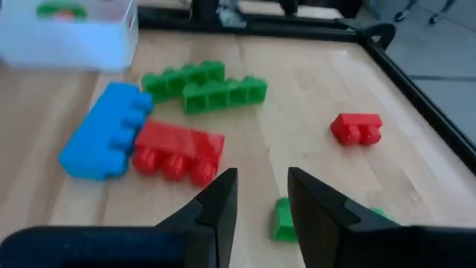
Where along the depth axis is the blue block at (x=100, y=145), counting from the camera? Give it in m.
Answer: It's 0.253 m away.
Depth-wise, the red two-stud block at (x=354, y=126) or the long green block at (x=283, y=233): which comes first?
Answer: the long green block
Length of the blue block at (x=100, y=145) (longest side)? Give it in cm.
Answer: Looks like 12.1 cm.
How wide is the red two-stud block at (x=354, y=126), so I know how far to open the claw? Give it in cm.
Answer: I'd estimate 4.3 cm.
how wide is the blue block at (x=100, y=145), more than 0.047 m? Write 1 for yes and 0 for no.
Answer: 1
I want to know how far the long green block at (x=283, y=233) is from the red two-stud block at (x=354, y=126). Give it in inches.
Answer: Roughly 7.2 in.
